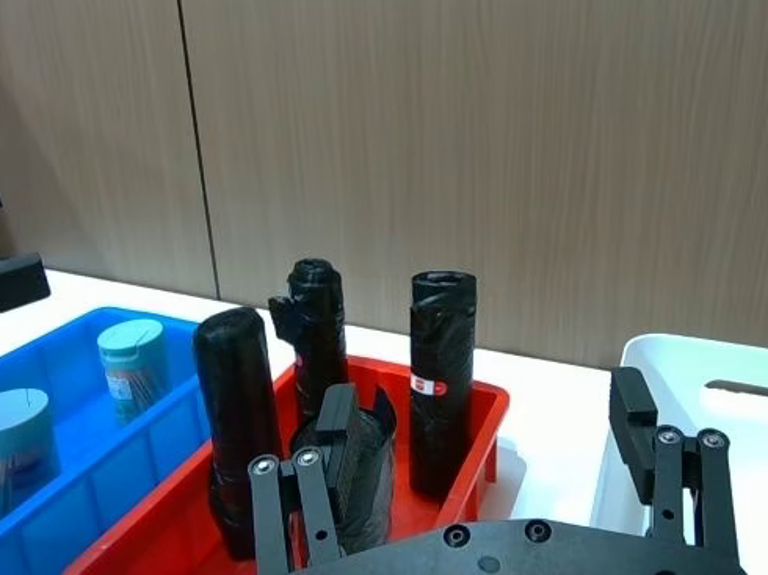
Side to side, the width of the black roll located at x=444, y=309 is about 4.2 cm.
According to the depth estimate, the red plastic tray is 36.2 cm from the camera.
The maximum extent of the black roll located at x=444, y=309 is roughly 16.4 cm.
